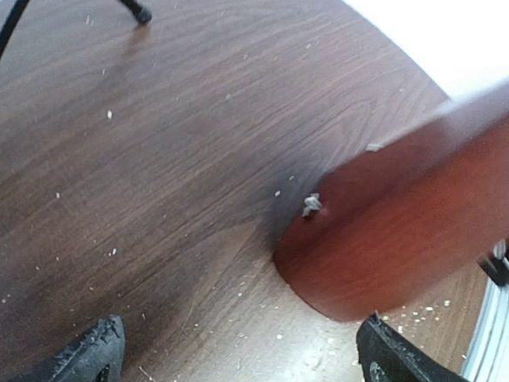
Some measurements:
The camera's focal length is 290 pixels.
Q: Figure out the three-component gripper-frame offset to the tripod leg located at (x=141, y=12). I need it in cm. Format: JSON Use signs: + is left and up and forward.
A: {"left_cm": 10.6, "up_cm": 14.3, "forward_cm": 24.7}
